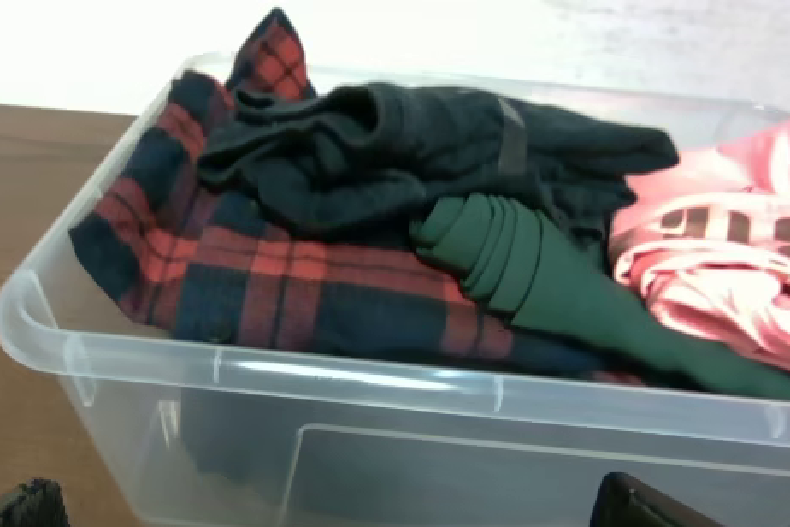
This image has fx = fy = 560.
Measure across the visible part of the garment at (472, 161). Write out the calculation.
Actual size ≈ 21.9 cm
Edges: (200, 159), (671, 164)
Apparent size = √((671 − 200)² + (164 − 159)²) = 471 px
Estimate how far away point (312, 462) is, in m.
0.206
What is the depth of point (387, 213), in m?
0.222
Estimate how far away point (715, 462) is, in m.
0.184
